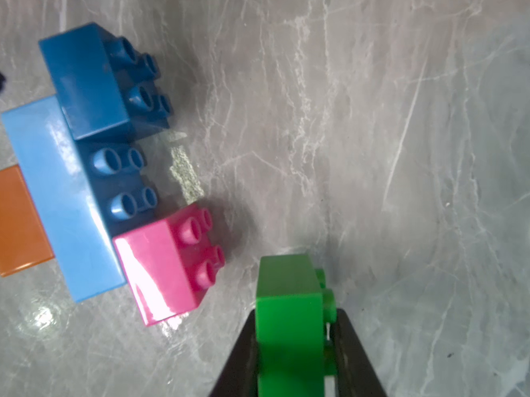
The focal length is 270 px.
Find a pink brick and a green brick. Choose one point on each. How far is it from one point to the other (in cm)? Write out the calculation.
Pink brick: at (172, 261), depth ≈ 9.4 cm
Green brick: at (295, 303), depth ≈ 7.6 cm
Difference in the image plane ≈ 4.4 cm
Depth difference = 9.4 - 7.6 = 1.8 cm
Distance = √(difference in the image plane² + depth difference²) = √(4.4² + 1.8²) = 4.8 cm
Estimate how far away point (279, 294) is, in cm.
7.7
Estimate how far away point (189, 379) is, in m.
0.13
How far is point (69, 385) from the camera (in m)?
0.12
